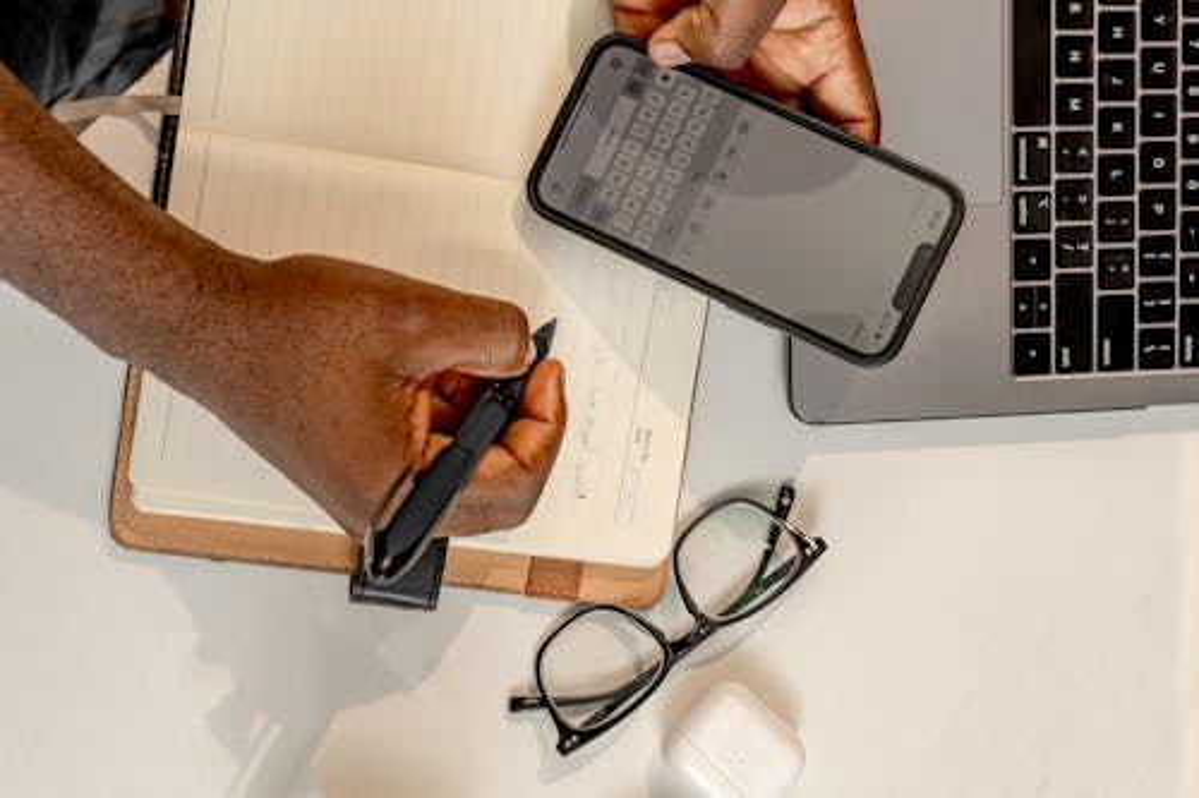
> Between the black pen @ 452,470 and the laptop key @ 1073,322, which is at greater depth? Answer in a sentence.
I think the laptop key.
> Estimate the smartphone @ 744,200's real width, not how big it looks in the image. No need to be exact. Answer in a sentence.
My estimate is 77 mm.
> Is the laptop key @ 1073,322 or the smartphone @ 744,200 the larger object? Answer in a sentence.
The smartphone is the bigger object.
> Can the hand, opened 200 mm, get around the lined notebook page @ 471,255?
yes
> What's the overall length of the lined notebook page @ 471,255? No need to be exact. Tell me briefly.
around 214 mm
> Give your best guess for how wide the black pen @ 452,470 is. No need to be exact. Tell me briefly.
Somewhere near 14 mm.
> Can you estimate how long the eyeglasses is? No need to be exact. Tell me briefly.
Approximately 144 mm.
